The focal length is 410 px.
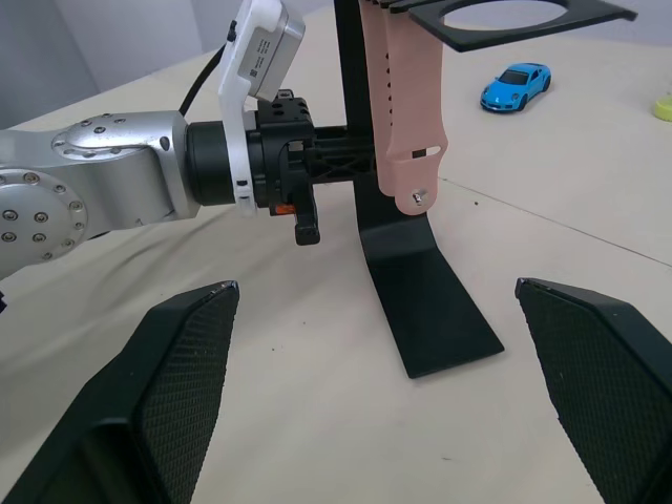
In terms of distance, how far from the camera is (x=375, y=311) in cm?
26.7

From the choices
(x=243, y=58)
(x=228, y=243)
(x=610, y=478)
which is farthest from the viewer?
(x=228, y=243)

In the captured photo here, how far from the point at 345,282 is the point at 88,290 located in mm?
194

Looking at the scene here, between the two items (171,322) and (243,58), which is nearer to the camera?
(171,322)

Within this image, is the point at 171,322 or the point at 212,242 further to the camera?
the point at 212,242

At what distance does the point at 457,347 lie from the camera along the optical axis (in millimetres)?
237

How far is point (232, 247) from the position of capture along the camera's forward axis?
0.329 m

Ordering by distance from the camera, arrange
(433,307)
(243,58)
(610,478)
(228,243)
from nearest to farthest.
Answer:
(610,478), (243,58), (433,307), (228,243)

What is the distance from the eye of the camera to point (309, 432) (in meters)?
0.212

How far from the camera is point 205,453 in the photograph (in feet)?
0.256

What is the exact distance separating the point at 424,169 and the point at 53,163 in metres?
0.183

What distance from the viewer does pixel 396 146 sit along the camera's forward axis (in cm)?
21.1

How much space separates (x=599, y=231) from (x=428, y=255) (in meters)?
0.123

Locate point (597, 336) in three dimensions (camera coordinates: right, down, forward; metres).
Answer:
(0.046, 0.015, 0.072)

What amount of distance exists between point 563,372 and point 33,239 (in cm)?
23.0

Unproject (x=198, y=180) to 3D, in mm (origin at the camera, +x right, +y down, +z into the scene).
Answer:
(-76, -38, 231)

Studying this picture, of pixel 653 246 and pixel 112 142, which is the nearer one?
pixel 112 142

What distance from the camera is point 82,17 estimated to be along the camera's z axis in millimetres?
862

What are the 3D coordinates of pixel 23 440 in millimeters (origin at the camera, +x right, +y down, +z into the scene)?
(-172, 106, 229)

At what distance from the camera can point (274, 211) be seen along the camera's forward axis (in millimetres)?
246

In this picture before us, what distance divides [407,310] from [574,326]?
0.596ft

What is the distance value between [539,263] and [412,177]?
120mm

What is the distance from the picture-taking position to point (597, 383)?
2.85 inches
